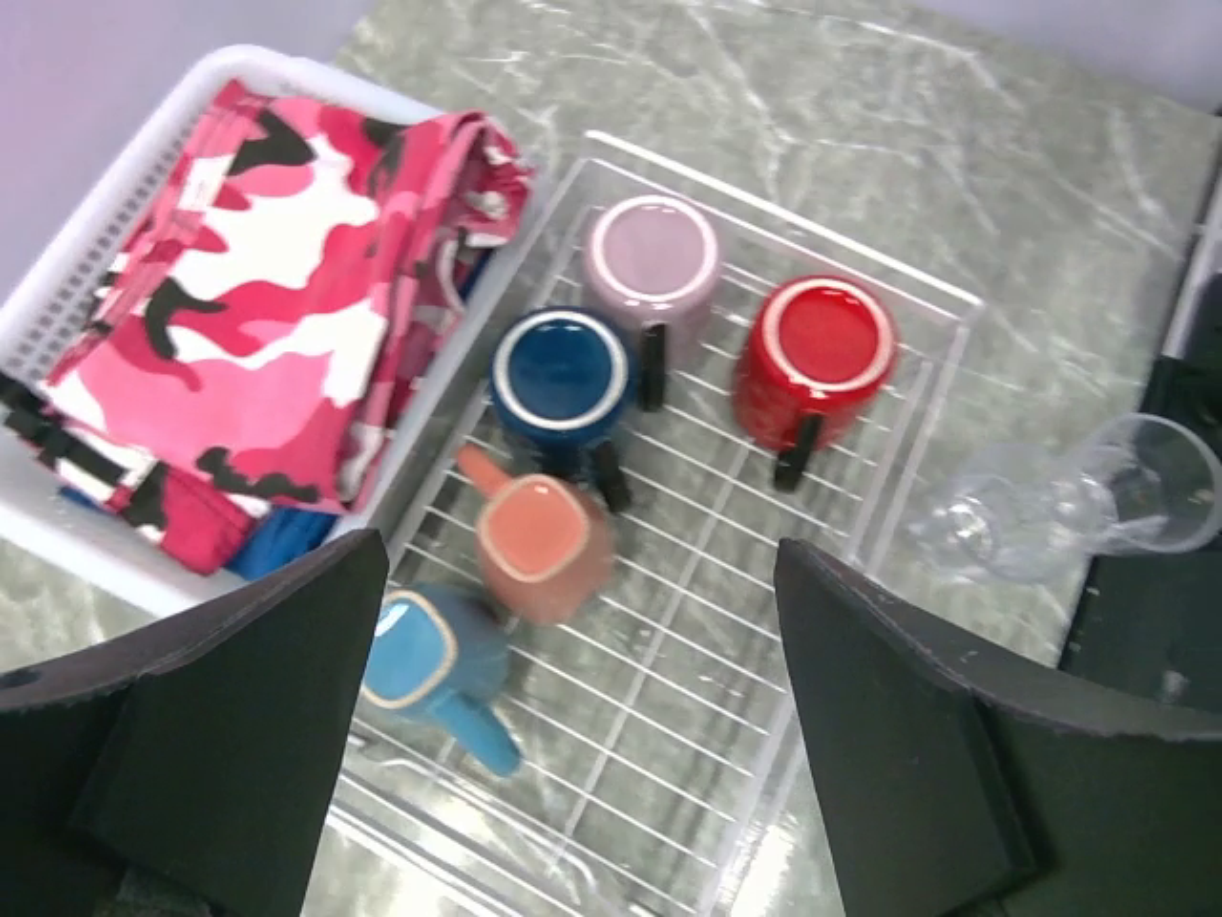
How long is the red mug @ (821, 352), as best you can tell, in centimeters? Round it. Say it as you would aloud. eleven centimetres
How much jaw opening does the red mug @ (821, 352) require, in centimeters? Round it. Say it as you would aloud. eight centimetres
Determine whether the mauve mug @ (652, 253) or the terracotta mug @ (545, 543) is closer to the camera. the terracotta mug
